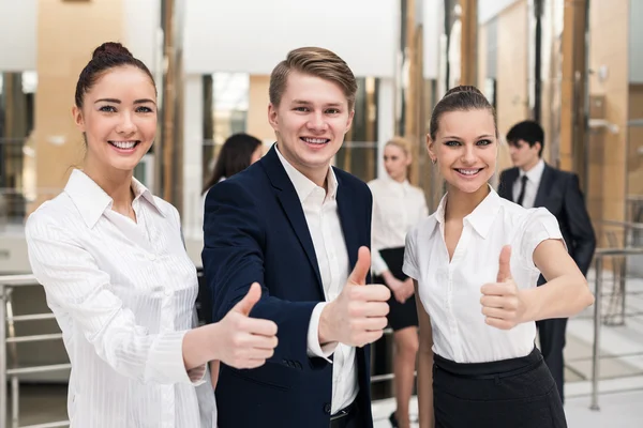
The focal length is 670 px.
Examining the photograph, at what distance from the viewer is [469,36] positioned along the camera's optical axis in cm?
560

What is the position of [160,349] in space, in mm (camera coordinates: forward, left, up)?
(1084, 261, -219)

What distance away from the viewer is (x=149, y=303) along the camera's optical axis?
128 centimetres

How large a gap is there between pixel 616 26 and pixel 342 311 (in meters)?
6.10

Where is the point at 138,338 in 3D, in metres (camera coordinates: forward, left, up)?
(1.11, 0.30, -0.21)

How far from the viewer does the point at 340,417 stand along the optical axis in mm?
1510

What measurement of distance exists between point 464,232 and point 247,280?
0.55 meters

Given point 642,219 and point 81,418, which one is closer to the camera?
point 81,418

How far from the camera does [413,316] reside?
3617 millimetres

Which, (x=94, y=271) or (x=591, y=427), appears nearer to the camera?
(x=94, y=271)

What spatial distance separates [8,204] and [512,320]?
7.80m

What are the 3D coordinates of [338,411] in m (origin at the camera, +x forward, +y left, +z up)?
(1.50, -0.04, -0.44)

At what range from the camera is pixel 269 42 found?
9.20m

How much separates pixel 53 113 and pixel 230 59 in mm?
2705

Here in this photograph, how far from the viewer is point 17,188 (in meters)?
8.77

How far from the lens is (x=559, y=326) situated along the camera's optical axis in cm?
357

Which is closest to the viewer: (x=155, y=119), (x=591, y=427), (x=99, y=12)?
(x=155, y=119)

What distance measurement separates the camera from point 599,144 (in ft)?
20.3

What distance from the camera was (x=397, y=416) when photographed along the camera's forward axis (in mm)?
3307

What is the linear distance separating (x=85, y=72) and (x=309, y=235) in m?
0.56

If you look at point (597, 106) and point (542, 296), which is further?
point (597, 106)

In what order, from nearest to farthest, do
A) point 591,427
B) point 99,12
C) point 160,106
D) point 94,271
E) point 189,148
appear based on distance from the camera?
1. point 94,271
2. point 591,427
3. point 160,106
4. point 99,12
5. point 189,148

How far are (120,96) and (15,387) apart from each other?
6.89ft
